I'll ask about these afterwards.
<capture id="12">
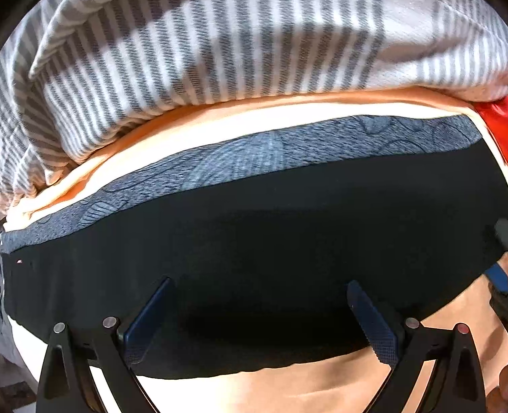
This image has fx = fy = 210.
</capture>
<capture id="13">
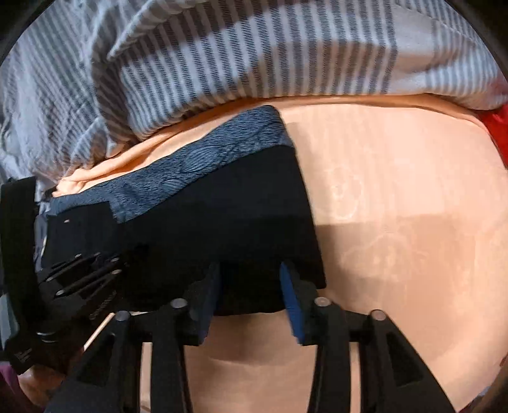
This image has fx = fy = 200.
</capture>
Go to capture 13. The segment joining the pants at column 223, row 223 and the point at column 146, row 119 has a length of 18.0 centimeters.
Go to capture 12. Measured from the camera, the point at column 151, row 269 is 16.2 centimeters away.
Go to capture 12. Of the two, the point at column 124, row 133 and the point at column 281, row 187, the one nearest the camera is the point at column 281, row 187.
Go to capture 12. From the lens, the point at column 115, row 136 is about 21.7 centimeters away.
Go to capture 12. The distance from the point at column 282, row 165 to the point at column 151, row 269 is 15.0 centimeters.
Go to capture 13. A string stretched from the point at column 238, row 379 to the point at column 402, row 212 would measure 20.6 centimeters.
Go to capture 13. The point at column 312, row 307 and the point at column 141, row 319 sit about 7.8 centimeters from each other.
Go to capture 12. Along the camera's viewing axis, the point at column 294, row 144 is 19.1 centimeters out.
